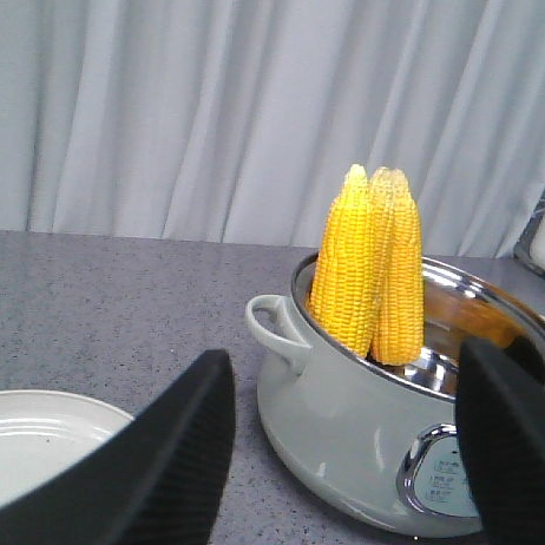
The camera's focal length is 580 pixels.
Would cropping away the left half of the photo leave the pot at (361,427) in it?
a. no b. yes
Answer: b
To put the white plate at (35,432) at the image centre by sliding the object itself, should it move right or left?
a. left b. right
Answer: b
